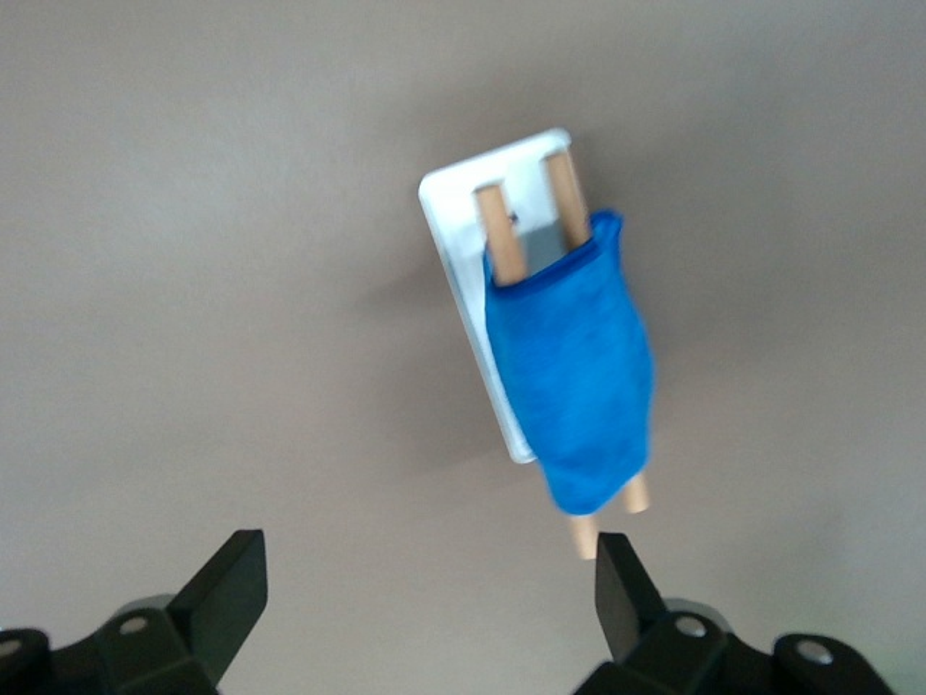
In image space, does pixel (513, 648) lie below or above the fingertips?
Below
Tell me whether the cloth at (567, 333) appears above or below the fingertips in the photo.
Above
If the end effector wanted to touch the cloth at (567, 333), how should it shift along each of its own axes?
Right 6.3 centimetres, then up 6.1 centimetres, then forward 13.7 centimetres
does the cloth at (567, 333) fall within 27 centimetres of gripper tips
Yes
